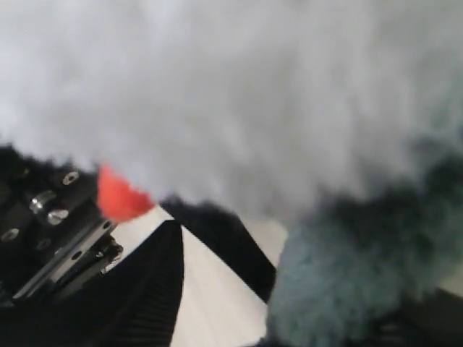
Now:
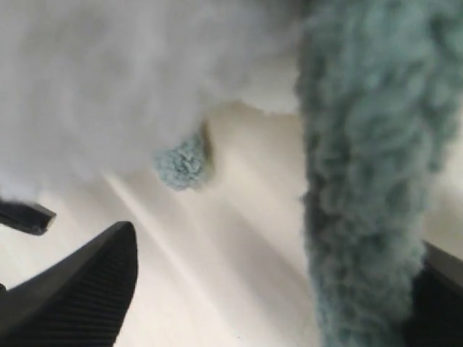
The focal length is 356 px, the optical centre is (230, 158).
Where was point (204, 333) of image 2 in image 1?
out of view
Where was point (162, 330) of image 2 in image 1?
out of view
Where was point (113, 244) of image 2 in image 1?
on the gripper
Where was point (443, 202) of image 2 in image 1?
out of view
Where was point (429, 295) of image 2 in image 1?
on the gripper
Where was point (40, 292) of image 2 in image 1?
on the gripper
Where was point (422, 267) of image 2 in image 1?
on the gripper
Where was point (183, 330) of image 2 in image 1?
out of view
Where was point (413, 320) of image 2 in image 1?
on the gripper
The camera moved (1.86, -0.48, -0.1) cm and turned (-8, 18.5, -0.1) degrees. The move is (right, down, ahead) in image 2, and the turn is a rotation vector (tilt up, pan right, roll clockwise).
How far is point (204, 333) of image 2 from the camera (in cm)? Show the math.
In image 1: out of view, so can't triangulate
Estimated depth ≈ 18.5 cm
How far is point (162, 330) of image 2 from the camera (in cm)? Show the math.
In image 1: out of view, so can't triangulate
Estimated depth ≈ 19.8 cm
